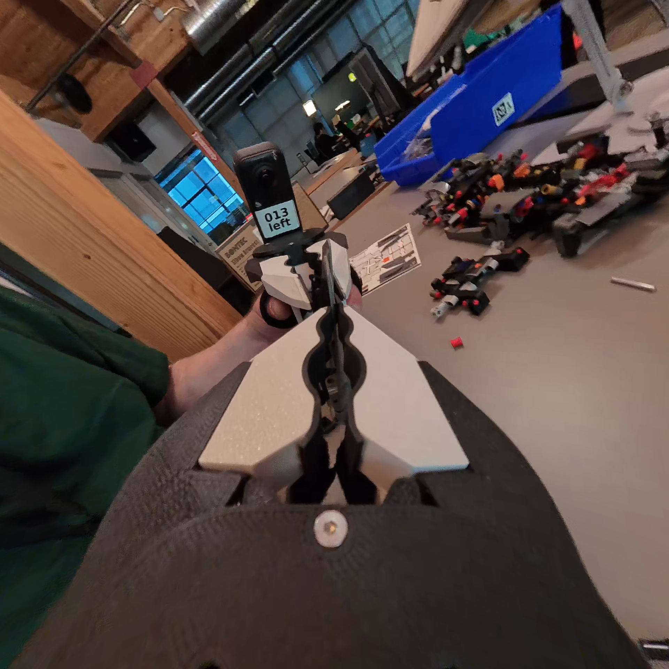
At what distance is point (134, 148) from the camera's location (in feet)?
15.98

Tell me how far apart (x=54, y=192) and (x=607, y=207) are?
0.83 metres

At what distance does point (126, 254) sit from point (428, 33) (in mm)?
655

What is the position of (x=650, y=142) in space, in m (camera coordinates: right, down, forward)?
(0.291, -0.176, 0.258)

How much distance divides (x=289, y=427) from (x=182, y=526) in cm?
2.9

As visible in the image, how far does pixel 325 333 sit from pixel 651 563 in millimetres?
155

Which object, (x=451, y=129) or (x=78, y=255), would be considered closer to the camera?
(x=451, y=129)

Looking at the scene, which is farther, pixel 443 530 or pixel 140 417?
pixel 140 417

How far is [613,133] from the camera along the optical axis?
30.1cm

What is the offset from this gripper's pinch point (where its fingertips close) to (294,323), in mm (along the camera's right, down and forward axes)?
(-41, 4, 137)

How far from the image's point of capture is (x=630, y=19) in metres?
2.48

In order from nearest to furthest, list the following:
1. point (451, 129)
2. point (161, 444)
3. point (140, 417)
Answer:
point (161, 444) → point (140, 417) → point (451, 129)

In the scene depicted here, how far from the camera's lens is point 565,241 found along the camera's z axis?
8.72 inches

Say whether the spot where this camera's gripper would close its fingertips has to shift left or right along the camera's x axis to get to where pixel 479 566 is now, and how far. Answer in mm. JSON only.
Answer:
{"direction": "right", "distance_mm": 23}

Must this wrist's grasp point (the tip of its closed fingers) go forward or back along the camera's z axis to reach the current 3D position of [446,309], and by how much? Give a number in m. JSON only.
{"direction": "forward", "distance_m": 0.124}

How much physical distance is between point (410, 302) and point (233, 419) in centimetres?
28.0

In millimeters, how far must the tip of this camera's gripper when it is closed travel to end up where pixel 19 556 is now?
256

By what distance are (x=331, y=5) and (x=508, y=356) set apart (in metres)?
7.43

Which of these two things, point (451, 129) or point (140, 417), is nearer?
point (140, 417)

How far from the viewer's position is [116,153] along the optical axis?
181.58 inches

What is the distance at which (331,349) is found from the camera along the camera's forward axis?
0.472 ft

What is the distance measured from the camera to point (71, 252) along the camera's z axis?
58.7cm

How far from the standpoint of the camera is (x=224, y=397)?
0.265 feet

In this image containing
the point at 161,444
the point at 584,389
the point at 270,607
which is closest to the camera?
the point at 270,607

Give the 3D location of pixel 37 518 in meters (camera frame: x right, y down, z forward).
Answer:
(-0.209, 0.130, 0.198)

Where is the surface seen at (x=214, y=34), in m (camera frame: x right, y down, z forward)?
(-1.502, -3.756, 3.512)

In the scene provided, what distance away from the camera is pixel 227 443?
0.07 metres
